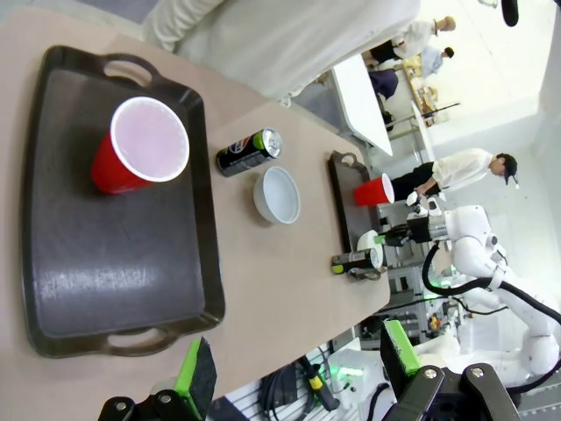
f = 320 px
[request] Relative to the camera, is point <88, 278> farther off than point <247, 24>?
[reply] nope
[request] Could you work out the distance between point <88, 278> and point <492, 207>? Round it.
[reply] approx. 498 centimeters
[request] Measure how much further back point <492, 207> is relative to point <491, 381>. Round it.
[reply] approx. 392 centimeters
[request] What distance separates point <312, 180> from the camera? Round it.
[reply] approx. 81 centimeters
